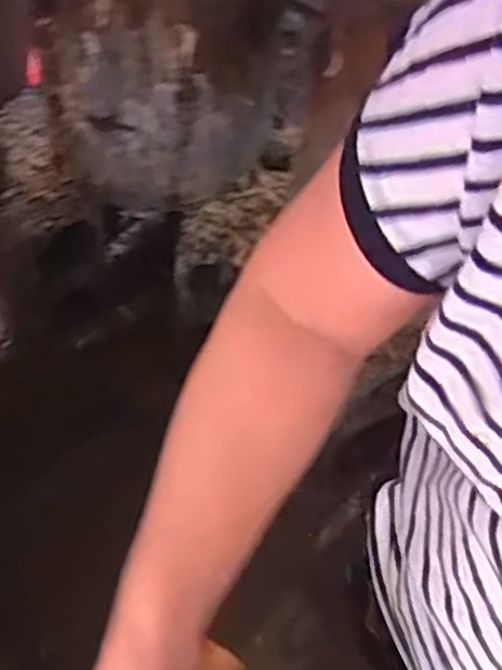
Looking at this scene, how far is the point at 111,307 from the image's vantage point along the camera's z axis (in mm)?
1541

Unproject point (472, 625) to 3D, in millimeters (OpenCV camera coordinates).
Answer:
(102, 138, 376)

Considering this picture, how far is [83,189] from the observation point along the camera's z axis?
1231 millimetres

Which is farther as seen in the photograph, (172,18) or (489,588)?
(172,18)

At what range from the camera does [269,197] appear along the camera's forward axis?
1.275 meters

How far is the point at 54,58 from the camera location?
108.9cm

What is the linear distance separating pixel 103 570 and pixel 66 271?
0.539m

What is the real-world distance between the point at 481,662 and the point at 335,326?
6.82 inches

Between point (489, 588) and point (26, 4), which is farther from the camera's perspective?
point (26, 4)

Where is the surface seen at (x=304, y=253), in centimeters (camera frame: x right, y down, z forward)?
(2.4, -3.9, 39.5)

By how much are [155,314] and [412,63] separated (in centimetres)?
128.7

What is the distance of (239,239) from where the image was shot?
1.229 metres

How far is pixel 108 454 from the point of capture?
4.870ft

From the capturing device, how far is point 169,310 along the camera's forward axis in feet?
5.219

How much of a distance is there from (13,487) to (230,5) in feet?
2.954

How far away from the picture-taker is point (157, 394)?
1.539 metres

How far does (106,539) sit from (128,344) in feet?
1.289

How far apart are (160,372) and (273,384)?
117.0 cm

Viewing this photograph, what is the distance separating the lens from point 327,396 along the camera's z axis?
42.0cm

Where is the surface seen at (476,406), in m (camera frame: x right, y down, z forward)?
(0.087, 0.029, 0.324)
